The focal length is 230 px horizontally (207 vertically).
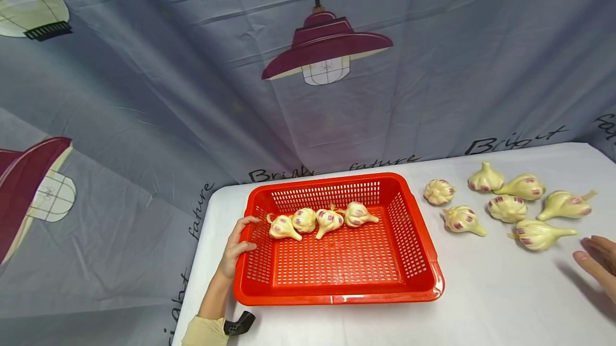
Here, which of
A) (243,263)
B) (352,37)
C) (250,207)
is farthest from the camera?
(250,207)

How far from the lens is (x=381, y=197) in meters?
0.536

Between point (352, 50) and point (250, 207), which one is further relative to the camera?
point (250, 207)

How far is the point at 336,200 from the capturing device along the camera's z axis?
538 millimetres

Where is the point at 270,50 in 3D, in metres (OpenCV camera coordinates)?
(-0.043, -0.196, 0.330)

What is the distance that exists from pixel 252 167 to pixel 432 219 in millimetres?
465

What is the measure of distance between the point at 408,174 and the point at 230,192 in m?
0.505

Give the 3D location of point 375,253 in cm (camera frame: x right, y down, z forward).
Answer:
(16.1, 19.2, 49.3)

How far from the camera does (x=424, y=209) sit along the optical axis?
0.541 m

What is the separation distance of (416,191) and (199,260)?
0.579m

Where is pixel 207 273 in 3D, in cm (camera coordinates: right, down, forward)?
(-22.3, 26.7, 54.5)

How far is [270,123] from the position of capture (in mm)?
458

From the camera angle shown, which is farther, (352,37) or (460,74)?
(460,74)

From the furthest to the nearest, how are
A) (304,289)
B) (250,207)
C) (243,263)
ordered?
(250,207) → (243,263) → (304,289)

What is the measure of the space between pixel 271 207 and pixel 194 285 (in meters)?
0.266

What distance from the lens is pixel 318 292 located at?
38.6 cm

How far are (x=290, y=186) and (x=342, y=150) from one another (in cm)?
16.3

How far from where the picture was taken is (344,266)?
487 millimetres

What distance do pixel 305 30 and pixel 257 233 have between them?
42.2 cm

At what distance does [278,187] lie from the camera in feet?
1.782

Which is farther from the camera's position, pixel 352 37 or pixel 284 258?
pixel 284 258

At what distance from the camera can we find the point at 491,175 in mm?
500

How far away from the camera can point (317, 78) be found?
1.250ft
